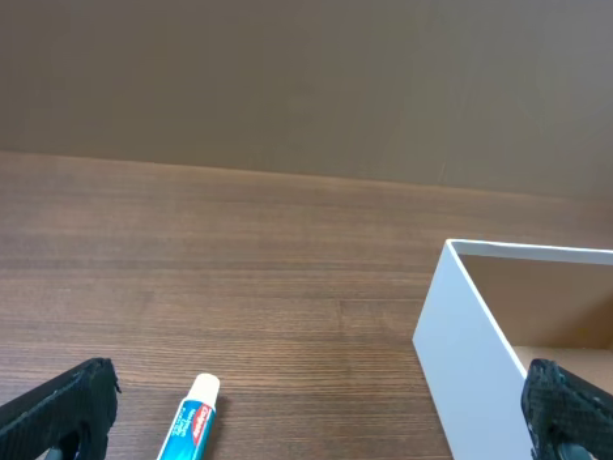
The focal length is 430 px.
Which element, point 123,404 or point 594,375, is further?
point 594,375

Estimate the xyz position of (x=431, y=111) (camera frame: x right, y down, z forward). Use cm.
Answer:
(17.6, -16.5, 58.6)

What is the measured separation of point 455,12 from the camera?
0.520 metres

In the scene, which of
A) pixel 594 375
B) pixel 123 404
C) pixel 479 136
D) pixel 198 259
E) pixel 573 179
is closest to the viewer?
pixel 123 404

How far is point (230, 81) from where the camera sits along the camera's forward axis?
55.2 centimetres

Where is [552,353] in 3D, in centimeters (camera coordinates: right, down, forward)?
(21.0, 10.6, 35.3)

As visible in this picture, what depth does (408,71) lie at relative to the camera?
556 mm

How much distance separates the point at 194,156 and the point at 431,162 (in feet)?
1.135

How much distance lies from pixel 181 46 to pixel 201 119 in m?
0.093

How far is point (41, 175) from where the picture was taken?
1.736 ft

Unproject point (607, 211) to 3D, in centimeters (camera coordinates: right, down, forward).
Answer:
(47.1, -3.0, 64.2)

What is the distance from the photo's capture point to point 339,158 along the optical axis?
61.6 cm

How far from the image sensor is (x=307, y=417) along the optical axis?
11.04 inches

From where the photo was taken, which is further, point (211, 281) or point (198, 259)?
point (198, 259)

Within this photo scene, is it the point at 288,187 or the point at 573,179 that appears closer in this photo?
the point at 288,187

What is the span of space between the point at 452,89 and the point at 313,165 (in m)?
0.220

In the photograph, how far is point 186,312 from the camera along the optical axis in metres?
0.352

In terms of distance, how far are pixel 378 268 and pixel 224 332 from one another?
0.176m

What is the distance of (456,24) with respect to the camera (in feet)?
1.732

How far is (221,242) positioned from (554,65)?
0.501m

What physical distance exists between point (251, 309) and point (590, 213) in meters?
0.551

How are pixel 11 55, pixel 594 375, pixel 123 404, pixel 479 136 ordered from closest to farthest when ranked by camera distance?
1. pixel 123 404
2. pixel 594 375
3. pixel 11 55
4. pixel 479 136

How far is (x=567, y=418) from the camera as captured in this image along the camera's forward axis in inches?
3.03
